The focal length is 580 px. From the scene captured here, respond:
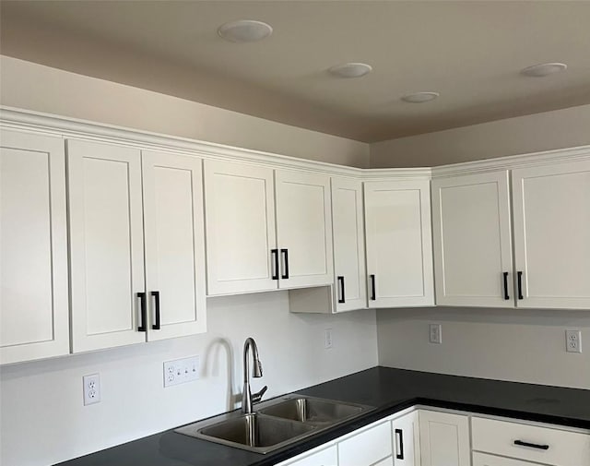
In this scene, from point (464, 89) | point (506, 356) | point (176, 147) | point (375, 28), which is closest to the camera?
point (375, 28)

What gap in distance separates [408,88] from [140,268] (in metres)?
1.54

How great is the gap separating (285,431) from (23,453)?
3.79 ft

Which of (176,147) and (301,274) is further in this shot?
(301,274)

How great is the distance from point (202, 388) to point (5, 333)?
122 cm

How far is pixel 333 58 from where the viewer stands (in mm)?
2355

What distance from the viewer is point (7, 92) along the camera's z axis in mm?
2197

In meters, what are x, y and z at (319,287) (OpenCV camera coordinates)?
(0.14, 0.31, 3.28)

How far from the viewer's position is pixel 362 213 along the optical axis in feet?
11.3

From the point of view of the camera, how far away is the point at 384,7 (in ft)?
6.16

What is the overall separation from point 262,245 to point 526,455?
64.6 inches

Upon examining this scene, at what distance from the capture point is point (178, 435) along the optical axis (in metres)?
2.61

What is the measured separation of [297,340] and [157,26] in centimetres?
203

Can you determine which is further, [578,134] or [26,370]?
[578,134]

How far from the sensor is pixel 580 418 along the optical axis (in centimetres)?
269

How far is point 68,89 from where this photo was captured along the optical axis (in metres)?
2.39

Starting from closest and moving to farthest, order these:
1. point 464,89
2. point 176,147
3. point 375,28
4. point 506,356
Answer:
point 375,28
point 176,147
point 464,89
point 506,356

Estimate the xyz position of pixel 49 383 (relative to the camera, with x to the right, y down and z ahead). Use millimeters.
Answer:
(-966, 591, 2266)

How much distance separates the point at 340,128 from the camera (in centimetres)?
365

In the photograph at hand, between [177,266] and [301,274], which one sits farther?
[301,274]

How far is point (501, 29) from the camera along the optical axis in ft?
6.88

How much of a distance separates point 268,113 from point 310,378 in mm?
1590

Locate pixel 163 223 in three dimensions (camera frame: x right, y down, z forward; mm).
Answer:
(-536, -38, 2352)
